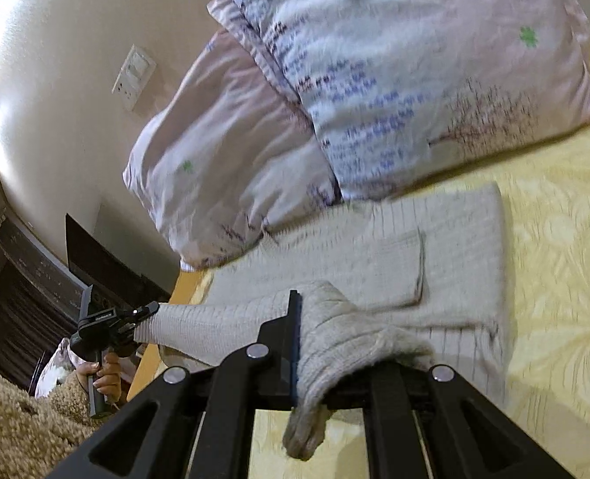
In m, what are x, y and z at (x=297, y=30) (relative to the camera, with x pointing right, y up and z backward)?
(0.000, 0.256, -0.256)

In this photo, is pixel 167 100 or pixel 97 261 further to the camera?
pixel 97 261

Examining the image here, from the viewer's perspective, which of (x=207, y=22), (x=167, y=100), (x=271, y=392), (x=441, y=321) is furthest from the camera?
(x=167, y=100)

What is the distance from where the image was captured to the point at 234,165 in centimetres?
40.8

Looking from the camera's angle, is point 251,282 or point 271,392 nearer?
point 271,392

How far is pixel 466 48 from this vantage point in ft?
0.54

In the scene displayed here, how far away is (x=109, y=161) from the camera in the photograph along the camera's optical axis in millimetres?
710

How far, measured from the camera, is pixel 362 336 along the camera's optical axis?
0.275ft

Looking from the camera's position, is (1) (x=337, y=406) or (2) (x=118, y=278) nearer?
(1) (x=337, y=406)

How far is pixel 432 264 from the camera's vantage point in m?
0.23

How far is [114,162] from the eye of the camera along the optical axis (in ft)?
2.31

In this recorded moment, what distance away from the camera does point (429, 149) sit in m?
0.26

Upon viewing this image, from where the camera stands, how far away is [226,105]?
34.9cm

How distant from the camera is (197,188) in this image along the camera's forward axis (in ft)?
1.43

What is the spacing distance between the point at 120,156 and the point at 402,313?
0.84 meters

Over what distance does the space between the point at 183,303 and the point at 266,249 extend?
33.0cm

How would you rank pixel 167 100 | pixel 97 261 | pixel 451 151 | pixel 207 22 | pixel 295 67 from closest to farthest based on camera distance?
pixel 451 151
pixel 295 67
pixel 207 22
pixel 167 100
pixel 97 261

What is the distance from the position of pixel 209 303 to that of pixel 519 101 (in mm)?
595

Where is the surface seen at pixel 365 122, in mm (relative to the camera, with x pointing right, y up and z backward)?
(78, 132, -275)

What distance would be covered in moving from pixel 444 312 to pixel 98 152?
1.00 metres

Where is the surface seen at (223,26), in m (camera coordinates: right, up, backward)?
(-0.111, 0.314, -0.296)

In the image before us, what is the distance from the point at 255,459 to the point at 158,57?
0.68 m

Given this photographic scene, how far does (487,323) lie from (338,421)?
0.15 metres
